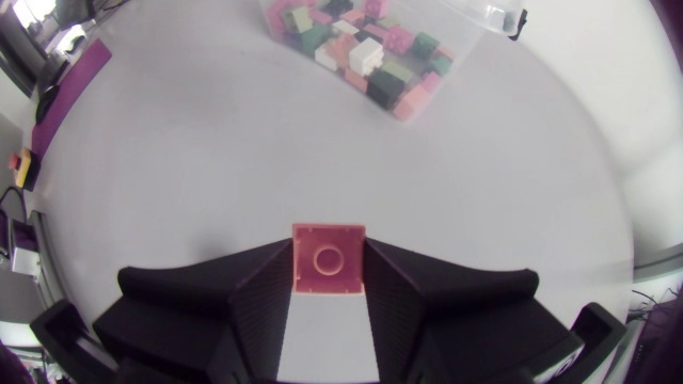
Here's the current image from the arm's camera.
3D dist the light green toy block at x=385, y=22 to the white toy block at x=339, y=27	2 in
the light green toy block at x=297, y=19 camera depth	9 in
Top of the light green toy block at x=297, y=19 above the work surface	3 in
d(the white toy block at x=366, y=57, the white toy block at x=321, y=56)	3 in
